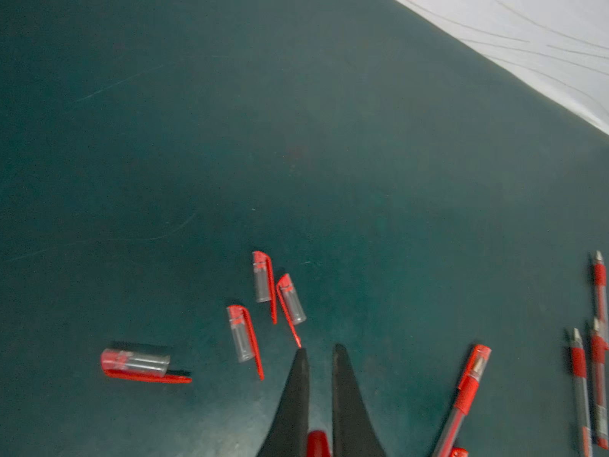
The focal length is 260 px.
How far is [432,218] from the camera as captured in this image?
273mm

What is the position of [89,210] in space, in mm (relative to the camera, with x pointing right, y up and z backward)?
(-140, 11, -173)

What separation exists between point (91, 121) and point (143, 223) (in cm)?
8.0

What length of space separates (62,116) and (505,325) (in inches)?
16.93

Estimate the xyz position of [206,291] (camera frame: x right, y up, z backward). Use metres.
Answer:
(-0.068, -0.041, -0.184)

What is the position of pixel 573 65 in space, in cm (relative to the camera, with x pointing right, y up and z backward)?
(46.7, 26.3, -41.1)

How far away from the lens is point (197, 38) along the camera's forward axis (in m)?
0.232

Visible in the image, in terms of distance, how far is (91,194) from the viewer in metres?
0.176

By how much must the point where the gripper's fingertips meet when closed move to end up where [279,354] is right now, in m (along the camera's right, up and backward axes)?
(-0.022, -0.038, -0.092)

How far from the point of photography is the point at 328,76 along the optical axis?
27.4 cm

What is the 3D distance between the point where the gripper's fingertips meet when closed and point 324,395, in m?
0.118

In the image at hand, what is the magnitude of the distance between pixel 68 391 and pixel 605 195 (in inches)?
28.64

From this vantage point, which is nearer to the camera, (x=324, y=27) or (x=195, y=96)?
(x=195, y=96)

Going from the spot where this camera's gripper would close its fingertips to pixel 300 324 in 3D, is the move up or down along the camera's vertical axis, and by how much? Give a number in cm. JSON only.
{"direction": "down", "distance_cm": 2.1}

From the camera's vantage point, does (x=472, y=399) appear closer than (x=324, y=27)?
Yes

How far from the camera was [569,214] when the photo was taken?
369 mm

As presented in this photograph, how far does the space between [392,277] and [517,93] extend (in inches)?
16.66

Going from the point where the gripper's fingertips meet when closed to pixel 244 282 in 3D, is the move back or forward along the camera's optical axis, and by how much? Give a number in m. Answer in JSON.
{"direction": "forward", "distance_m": 0.097}

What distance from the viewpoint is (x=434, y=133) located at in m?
0.311

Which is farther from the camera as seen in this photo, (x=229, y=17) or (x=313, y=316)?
(x=229, y=17)

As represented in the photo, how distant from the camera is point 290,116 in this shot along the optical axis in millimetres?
244

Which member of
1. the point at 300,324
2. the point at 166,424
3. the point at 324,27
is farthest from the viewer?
the point at 324,27

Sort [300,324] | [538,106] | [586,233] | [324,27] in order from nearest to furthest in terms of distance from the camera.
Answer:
[300,324] → [324,27] → [586,233] → [538,106]

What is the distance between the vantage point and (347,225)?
0.235 metres

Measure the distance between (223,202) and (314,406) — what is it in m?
0.157

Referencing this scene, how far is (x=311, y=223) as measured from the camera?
0.733ft

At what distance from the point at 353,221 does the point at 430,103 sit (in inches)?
8.23
